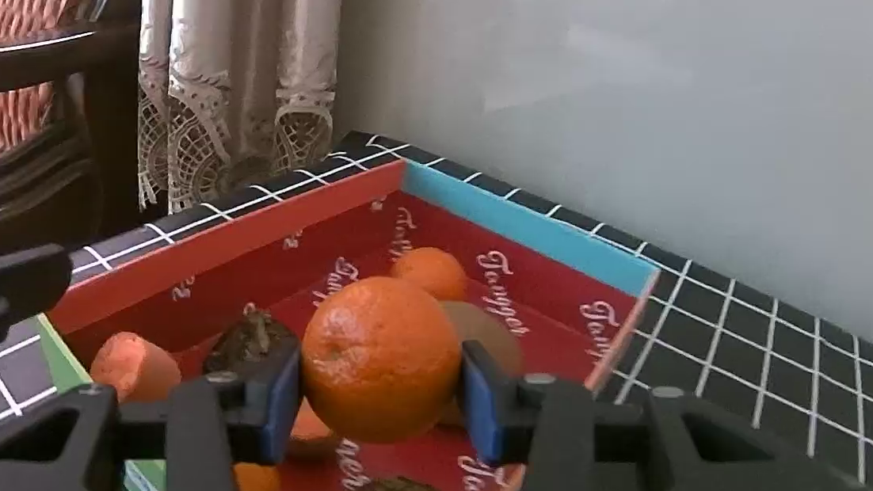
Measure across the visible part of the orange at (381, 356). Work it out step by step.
Real size ≈ 3.8 cm
Edges: (381, 276), (381, 442)
Size in the image = 442 − 276 = 166 px
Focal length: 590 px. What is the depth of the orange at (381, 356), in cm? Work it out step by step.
Depth = focal length × real size ÷ size in the image = 590 × 3.8 ÷ 166 = 13.5 cm
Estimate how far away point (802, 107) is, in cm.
36.0
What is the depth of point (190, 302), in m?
0.250
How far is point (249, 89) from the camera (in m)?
0.606
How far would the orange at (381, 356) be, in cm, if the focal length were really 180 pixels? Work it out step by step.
Depth = focal length × real size ÷ size in the image = 180 × 3.8 ÷ 166 = 4.1 cm
